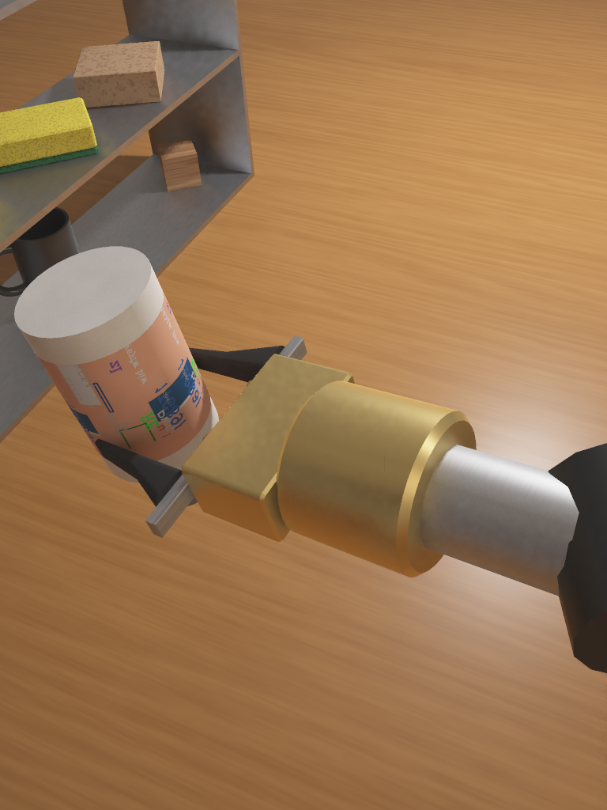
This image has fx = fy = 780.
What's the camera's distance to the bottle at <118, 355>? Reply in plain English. Along the camera's viewing axis, the bottle at <118, 355> is 32.7cm out.
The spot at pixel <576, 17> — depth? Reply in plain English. As far as I can tell, the spot at pixel <576, 17> is 137.4cm from the camera.
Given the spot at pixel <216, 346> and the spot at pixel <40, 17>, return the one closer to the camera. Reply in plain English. Of the spot at pixel <216, 346> and the spot at pixel <40, 17>, nearest the camera position is the spot at pixel <216, 346>.
